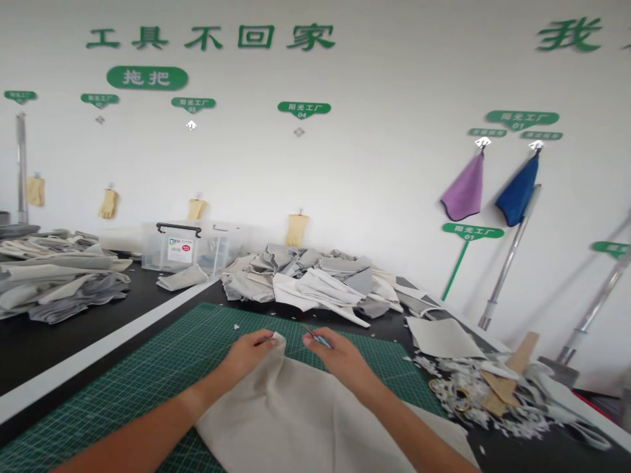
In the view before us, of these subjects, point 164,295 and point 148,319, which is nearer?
point 148,319

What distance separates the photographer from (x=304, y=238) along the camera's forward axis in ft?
4.515

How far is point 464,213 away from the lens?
1355mm

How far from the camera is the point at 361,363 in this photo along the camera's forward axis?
35.2 centimetres

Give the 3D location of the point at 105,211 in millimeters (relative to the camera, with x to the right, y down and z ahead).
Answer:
(-1889, -306, 1535)

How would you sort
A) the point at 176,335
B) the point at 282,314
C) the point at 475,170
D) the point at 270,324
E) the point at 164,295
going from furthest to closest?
the point at 475,170 → the point at 164,295 → the point at 282,314 → the point at 270,324 → the point at 176,335

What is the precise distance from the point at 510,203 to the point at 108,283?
201.5 centimetres

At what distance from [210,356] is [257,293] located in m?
0.264

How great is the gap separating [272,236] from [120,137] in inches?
61.35

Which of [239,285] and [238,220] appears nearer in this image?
[239,285]

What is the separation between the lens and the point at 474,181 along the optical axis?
131.0 cm

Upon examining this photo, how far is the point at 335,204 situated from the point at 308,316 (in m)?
0.887

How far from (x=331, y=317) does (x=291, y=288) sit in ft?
0.596

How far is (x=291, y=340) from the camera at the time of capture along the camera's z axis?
20.71 inches

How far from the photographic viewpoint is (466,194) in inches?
51.87

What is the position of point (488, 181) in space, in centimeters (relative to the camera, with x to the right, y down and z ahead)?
(94.2, -40.9, 129.2)

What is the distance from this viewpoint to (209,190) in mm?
1375

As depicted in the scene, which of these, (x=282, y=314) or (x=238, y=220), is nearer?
(x=282, y=314)

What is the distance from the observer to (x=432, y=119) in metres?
1.236

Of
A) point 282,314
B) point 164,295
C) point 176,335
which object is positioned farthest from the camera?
point 164,295

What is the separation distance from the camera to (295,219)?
136.1 cm

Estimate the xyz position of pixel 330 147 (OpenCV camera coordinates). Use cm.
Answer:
(8.2, -71.4, 123.9)

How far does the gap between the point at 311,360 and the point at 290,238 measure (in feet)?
3.249
